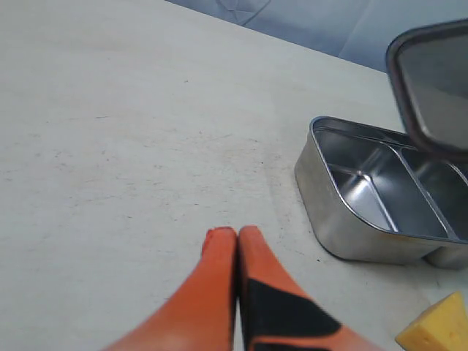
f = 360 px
Operator: What planar nudge makes the fingers point straight at the cheese at column 436, row 327?
A. left by 6 in, down by 6 in
B. right by 6 in, up by 6 in
C. left by 6 in, up by 6 in
D. right by 6 in, down by 6 in
Robot: D.
Operator: How far sideways must you move the gripper to be aligned with the lunch box at column 344, row 227?
A. left by 3 in
B. right by 3 in
Robot: B.
Operator: In gripper-forward terms, how far away is the lunch box at column 344, row 227 from the tips?
A. 6 in
B. 15 in
C. 10 in
D. 23 in
Robot: A.
